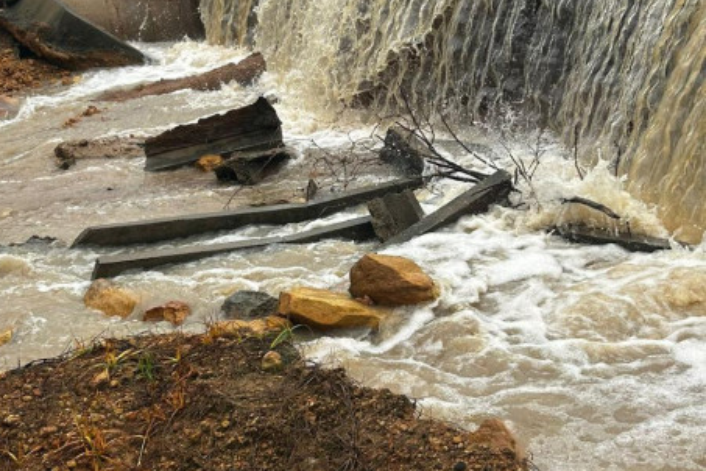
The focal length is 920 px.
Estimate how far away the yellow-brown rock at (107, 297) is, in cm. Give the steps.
Edges: (87, 289), (134, 310)
Actual size: about 30.8 cm
Size in pixels = sqrt((134 - 87)^2 + (310 - 289)^2) = 51 px
Depth = focal length * actual size / size in pixels = 920 * 30.8 / 51 = 555.6 cm
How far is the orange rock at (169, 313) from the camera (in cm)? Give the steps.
Edges: (146, 310), (188, 316)
Actual size: about 24.5 cm
Size in pixels = sqrt((188 - 146)^2 + (316 - 310)^2) = 42 px
Depth = focal length * actual size / size in pixels = 920 * 24.5 / 42 = 536.7 cm
